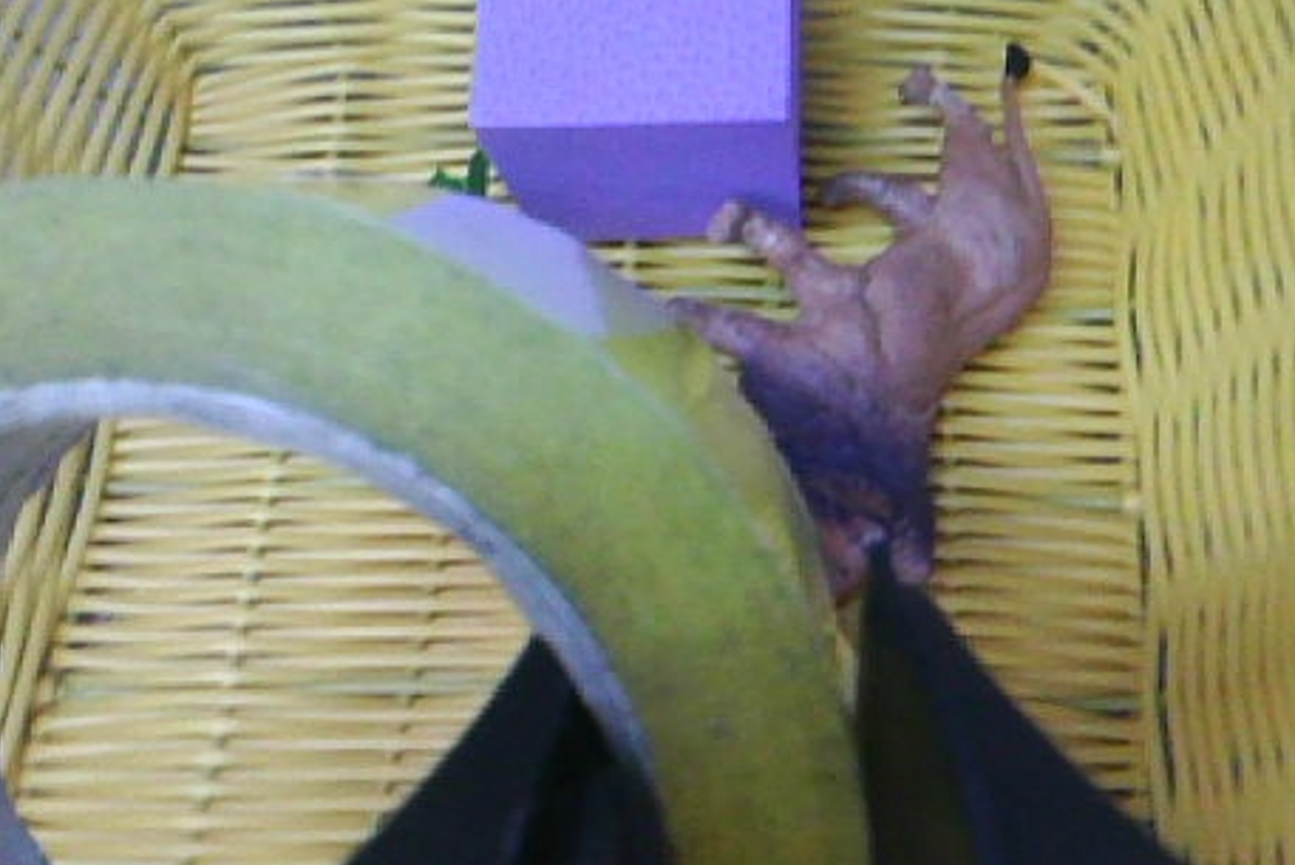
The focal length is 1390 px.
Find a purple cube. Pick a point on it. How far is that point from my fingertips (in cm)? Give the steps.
Where the fingertips would meet: at (749, 704), depth: about 11.7 cm
Purple cube: at (638, 1), depth: about 26.4 cm
Forward = object depth - fingertip depth = 26.4 - 11.7 = 14.7 cm
Right of the fingertips: about -1.7 cm
Down from the fingertips: about -9.2 cm
Distance = sqrt(forward^2 + right^2 + down^2) = sqrt(14.7^2 + (-1.7)^2 + (-9.2)^2) = 17.4 cm
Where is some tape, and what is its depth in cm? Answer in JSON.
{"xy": [460, 361], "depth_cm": 8.9}
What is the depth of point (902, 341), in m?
0.272
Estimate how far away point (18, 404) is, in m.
0.086
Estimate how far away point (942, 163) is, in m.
0.292
